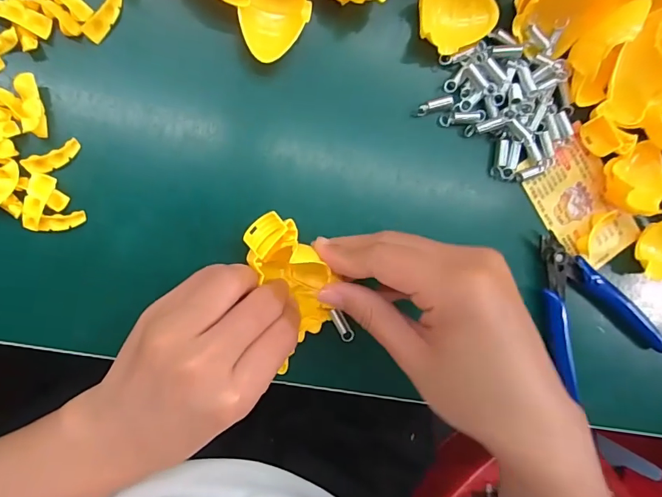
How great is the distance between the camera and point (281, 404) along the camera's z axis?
1.126 feet

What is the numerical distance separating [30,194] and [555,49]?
1.009 ft

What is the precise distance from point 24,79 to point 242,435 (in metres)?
0.264

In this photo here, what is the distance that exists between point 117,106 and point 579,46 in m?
0.263

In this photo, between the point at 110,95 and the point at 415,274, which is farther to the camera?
the point at 110,95

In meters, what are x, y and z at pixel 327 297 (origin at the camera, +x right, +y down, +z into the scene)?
(-0.003, 0.025, 0.216)

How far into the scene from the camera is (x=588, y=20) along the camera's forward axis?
0.270 m

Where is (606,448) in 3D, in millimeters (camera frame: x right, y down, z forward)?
(744, 554, 1301)

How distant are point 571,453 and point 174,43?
0.910 feet

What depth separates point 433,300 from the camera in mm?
184

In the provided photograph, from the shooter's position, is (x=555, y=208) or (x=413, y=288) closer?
(x=413, y=288)

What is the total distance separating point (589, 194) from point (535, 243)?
1.94 inches

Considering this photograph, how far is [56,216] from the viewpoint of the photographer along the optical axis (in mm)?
212

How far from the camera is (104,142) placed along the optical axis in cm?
22.1

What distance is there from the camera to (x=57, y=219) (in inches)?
8.34

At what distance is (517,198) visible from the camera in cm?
29.5

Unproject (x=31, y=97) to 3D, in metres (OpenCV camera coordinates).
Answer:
(-0.149, -0.075, 0.199)

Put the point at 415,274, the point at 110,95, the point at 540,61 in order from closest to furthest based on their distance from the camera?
the point at 415,274
the point at 110,95
the point at 540,61

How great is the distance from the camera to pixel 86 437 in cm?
19.2

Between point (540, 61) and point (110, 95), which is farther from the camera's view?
point (540, 61)

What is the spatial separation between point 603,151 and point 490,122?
0.076 metres

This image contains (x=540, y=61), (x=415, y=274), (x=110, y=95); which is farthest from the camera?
(x=540, y=61)

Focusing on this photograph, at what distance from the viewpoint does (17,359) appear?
0.404 metres
